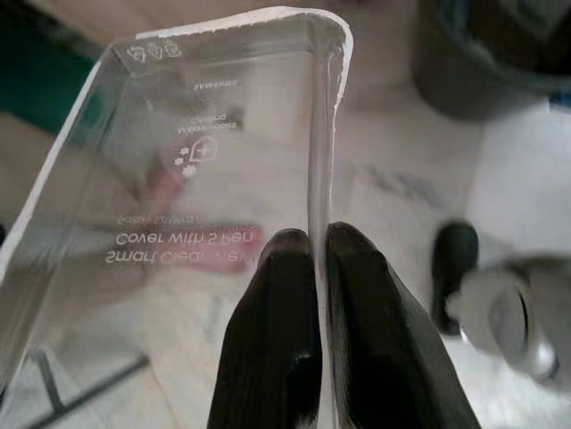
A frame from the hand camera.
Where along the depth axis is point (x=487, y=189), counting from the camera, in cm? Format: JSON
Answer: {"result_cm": 60.0}
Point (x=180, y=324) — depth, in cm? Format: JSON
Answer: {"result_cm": 69.5}
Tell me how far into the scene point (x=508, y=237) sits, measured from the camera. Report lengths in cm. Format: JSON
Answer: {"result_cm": 58.9}
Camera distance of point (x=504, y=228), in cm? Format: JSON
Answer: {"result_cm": 59.1}
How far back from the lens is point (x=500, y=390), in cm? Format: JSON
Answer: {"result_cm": 57.8}
